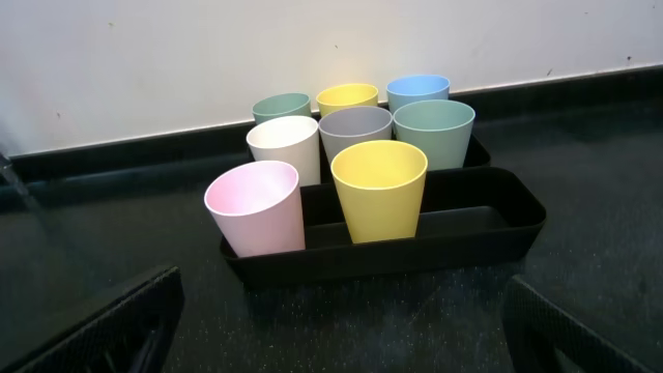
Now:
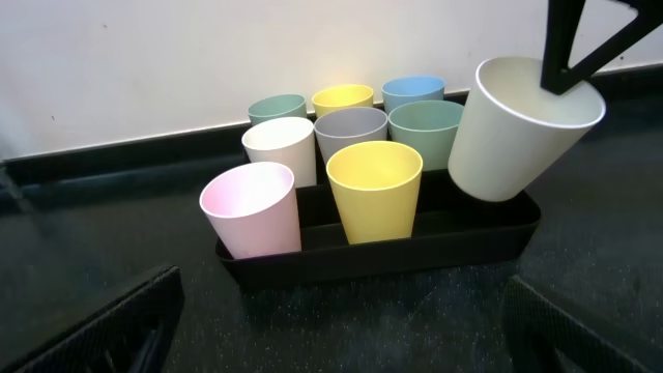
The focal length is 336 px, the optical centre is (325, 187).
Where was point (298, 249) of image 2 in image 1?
[302, 248]
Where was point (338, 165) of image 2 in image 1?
[342, 164]
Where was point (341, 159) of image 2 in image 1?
[345, 158]
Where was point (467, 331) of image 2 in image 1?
[471, 331]
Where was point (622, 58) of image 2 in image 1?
[629, 58]
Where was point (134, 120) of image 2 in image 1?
[138, 118]
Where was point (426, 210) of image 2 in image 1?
[430, 210]
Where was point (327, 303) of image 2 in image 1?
[331, 302]
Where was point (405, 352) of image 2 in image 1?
[409, 352]
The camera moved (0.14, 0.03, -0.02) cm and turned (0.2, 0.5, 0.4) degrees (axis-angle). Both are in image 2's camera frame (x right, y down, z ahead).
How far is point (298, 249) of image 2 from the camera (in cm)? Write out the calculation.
Match in image 1: (302, 248)
Lens distortion: small
Without the rotation = (302, 248) rotated by (-0.2, -0.5, -0.4) degrees = (299, 249)
Disparity in x = 299 - 298 = 1 px, too small to triangulate
Estimated depth ~ 31.5 cm
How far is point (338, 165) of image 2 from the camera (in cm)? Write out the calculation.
Match in image 1: (342, 164)
Lens distortion: small
Without the rotation = (342, 164) rotated by (-0.2, -0.5, -0.4) degrees = (339, 165)
Disparity in x = 339 - 338 = 1 px, too small to triangulate
Estimated depth ~ 30.6 cm
